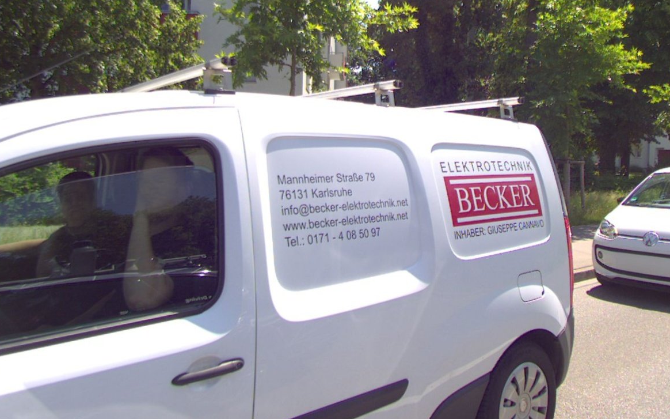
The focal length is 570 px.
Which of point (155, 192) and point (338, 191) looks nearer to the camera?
point (155, 192)

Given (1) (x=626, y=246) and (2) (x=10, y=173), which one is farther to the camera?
(1) (x=626, y=246)

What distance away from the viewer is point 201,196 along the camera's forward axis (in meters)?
2.02

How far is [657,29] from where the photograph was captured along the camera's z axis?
22.8 m

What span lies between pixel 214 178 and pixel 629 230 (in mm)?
5911

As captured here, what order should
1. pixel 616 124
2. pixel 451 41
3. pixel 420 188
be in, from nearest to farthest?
pixel 420 188
pixel 451 41
pixel 616 124

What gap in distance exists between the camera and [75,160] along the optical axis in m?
1.68

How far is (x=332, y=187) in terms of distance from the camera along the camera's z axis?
88.0 inches

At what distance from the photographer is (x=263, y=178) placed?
1.99 metres

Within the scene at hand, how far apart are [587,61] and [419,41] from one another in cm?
498

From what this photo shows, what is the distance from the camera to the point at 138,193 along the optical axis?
176 centimetres

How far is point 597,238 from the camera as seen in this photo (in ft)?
22.4

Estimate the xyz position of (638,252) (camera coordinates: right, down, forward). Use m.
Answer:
(3.40, 0.45, 6.34)

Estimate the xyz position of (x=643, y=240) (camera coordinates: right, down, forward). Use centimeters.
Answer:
(344, 32, 632)

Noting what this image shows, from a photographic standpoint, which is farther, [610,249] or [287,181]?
[610,249]

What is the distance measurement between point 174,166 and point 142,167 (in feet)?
0.99

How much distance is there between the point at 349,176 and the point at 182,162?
0.64 m

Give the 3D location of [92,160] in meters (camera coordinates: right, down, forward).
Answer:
(-0.74, -0.15, 1.76)

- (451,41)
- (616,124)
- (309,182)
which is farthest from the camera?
(616,124)

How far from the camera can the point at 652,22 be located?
22.9 m

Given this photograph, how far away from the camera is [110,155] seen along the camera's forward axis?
1.72 meters

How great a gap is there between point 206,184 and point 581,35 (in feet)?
38.2

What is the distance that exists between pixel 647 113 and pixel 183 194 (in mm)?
26144
